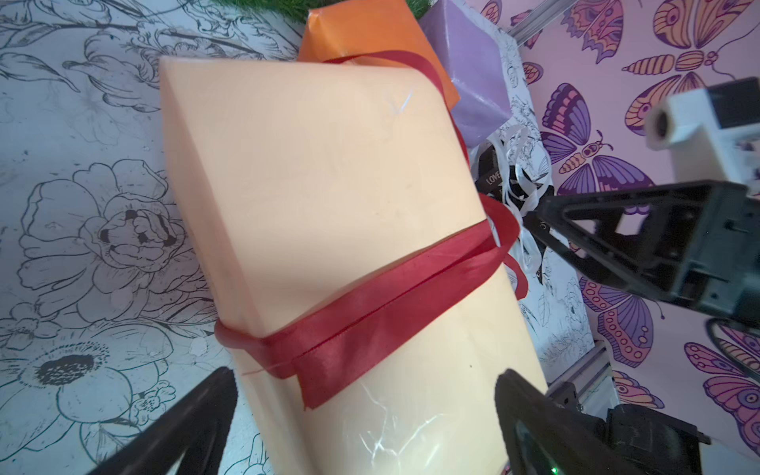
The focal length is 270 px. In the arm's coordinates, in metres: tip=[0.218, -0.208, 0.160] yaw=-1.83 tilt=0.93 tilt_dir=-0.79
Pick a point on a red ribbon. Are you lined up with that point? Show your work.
Red ribbon: pixel (333, 345)
Going straight down, the gripper lands at: (343, 375)
Gap right in the image ≈ -0.005 m
Gap up in the image ≈ 0.010 m
Image right, in the arm's axes = (cos(yaw), sin(yaw)) = (cos(-1.83), sin(-1.83)) = (-0.256, -0.967)
Image up, in the arm's axes = (-sin(yaw), cos(yaw)) = (0.967, -0.256)
Move = gap right × image right + gap up × image up = -0.005 × (-0.256, -0.967) + 0.010 × (0.967, -0.256) = (0.011, 0.002) m
Target = tip + move = (0.218, -0.208) + (0.011, 0.002) = (0.229, -0.206) m
Distance to move = √(0.011² + 0.002²) = 0.011 m
Lined up (within 0.02 m)? 0.011 < 0.02, so yes
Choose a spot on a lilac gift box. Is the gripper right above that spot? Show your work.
Lilac gift box: pixel (465, 48)
Going straight down, the gripper lands at: (343, 375)
Gap right in the image ≈ 0.202 m
Gap up in the image ≈ 0.342 m
Image right, in the arm's axes = (cos(yaw), sin(yaw)) = (cos(-1.83), sin(-1.83)) = (-0.256, -0.967)
Image up, in the arm's axes = (-sin(yaw), cos(yaw)) = (0.967, -0.256)
Move = gap right × image right + gap up × image up = 0.202 × (-0.256, -0.967) + 0.342 × (0.967, -0.256) = (0.279, -0.283) m
Target = tip + move = (0.218, -0.208) + (0.279, -0.283) = (0.497, -0.491) m
Distance to move = √(0.279² + (-0.283)²) = 0.397 m
Lined up (within 0.02 m)? 0.397 ≥ 0.02, so no
